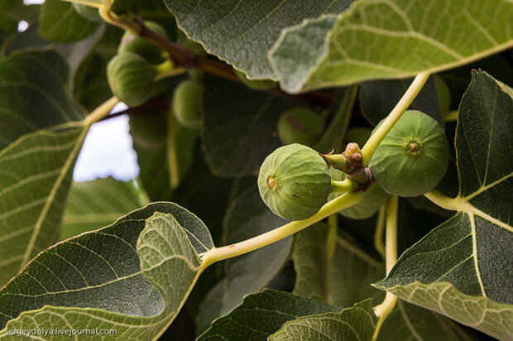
The distance from the camera to the point at (308,184) is 37.9 cm.
The real-world distance between the pale green leaf at (474,220) and the unripe fig at (411,156) is approximately 4.4 cm.
Between the fig bud at (294,181) and the fig fruit cluster at (136,68), the lens is nearest to the fig bud.
The photo places the point at (432,10) at a depth of 33.3 cm.
